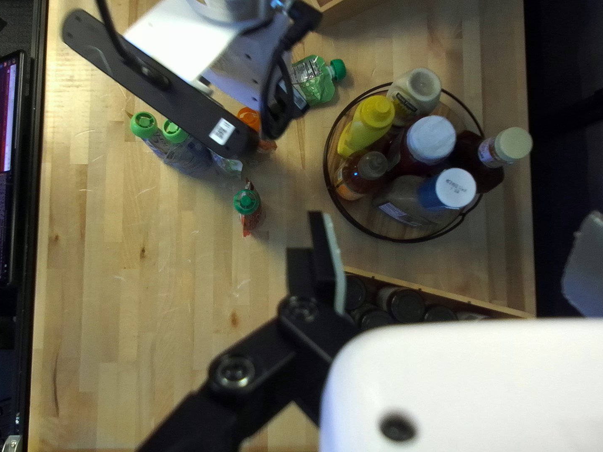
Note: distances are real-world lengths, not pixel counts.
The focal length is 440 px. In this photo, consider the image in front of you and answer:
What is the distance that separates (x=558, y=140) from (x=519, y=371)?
0.956 meters

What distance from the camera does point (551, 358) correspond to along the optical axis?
8.5 cm

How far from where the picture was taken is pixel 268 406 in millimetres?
109

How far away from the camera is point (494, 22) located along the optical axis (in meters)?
0.724

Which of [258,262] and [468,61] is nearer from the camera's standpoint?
[258,262]

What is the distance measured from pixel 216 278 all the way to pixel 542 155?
0.714m

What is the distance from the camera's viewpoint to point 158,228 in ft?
2.185

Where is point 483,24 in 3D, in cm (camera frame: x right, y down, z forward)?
(29.3, -32.6, 72.3)

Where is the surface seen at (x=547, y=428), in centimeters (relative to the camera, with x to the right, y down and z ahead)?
(3.7, 3.1, 6.9)

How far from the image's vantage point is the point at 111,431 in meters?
0.643

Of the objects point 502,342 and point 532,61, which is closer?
point 502,342

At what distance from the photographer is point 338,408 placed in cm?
8.1

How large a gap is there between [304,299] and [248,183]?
18.36 inches

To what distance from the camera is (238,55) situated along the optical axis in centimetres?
36.7

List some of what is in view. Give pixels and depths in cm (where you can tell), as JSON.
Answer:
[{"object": "wire rack", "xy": [400, 236]}, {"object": "blue-capped bottle", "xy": [434, 201], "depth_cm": 48.3}, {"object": "large green pouch", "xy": [313, 80], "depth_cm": 67.7}, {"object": "yellow bottle", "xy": [367, 125], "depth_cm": 53.7}]

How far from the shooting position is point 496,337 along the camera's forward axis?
91mm

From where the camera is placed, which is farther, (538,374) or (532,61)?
(532,61)

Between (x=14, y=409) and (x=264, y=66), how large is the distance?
2.086ft
